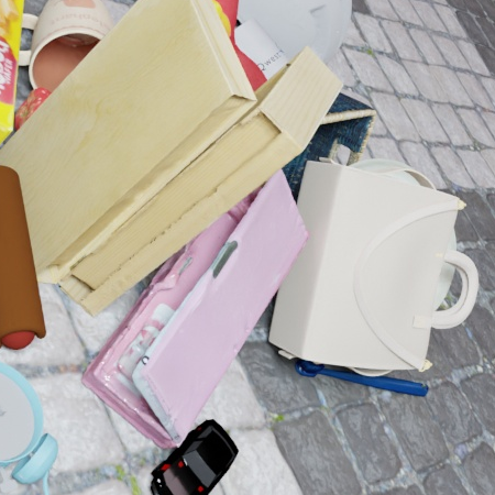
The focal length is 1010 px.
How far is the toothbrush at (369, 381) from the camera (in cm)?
100.5
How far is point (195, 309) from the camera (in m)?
0.767
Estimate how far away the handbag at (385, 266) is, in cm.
94.7
